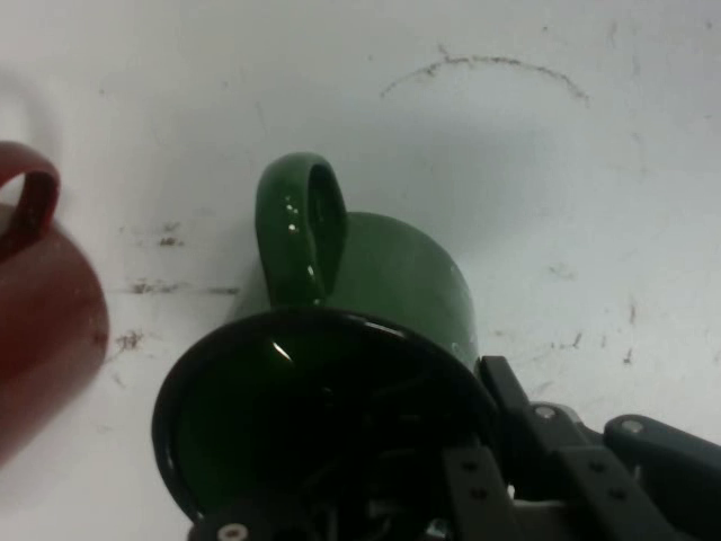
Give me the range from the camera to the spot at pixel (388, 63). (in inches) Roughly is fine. That's 9 in.
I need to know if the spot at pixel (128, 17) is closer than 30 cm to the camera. Yes
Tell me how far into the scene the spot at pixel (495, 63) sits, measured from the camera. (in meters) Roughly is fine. The depth is 0.22 m.
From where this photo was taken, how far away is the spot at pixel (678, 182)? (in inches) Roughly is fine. Looks like 9 in.
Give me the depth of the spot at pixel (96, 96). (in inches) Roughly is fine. That's 9 in.
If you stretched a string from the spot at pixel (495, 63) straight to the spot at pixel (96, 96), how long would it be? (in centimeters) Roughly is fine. Estimated: 13 cm.
